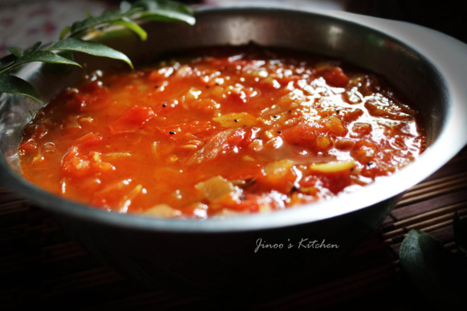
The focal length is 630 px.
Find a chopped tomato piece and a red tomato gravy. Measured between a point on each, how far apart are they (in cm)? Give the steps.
Chopped tomato piece: pixel (132, 120), depth ≈ 24.1 cm
Red tomato gravy: pixel (220, 133), depth ≈ 23.0 cm
Difference in the image plane ≈ 3.4 cm
Depth difference = 24.1 − 23.0 = 1.1 cm
Distance = √(difference in the image plane² + depth difference²) = √(3.4² + 1.1²) = 3.6 cm
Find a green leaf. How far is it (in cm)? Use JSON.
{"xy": [88, 48], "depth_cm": 24.2}
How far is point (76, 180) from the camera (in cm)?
21.3
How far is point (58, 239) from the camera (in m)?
0.232
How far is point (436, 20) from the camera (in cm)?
30.2
